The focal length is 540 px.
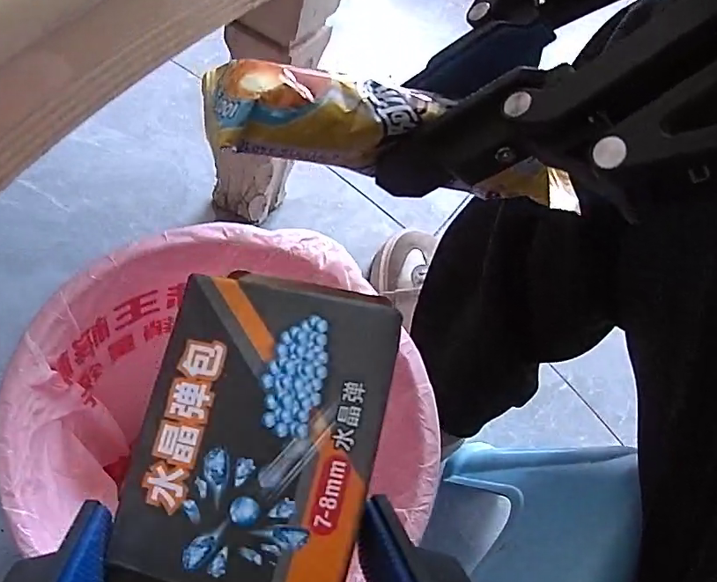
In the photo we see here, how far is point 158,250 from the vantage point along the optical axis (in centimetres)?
31.1

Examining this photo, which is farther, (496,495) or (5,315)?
(5,315)

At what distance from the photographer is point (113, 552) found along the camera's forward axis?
9.4 centimetres

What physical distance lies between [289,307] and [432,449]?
0.21m

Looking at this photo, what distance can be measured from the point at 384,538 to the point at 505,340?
1.109 ft

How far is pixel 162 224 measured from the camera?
61.4 centimetres

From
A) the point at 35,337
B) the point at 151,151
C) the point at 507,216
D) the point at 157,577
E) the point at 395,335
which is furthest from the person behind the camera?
the point at 151,151

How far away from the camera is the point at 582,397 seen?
2.299 feet

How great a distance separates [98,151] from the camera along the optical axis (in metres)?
0.64

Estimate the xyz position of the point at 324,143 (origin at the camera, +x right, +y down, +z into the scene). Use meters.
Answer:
(-0.007, -0.036, 0.130)

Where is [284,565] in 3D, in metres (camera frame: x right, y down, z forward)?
(-0.013, 0.052, 0.094)

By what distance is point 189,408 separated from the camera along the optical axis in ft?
0.35

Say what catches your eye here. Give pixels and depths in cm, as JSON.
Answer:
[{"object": "dark cardboard box", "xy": [253, 463], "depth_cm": 10.3}, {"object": "pink-lined trash bin", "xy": [55, 393], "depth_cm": 29.3}]

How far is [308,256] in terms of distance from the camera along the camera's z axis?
33.5 cm

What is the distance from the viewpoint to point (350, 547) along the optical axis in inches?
3.80

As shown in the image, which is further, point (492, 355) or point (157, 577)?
point (492, 355)

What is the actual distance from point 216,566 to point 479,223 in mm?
377

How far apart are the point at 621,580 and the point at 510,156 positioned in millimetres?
284
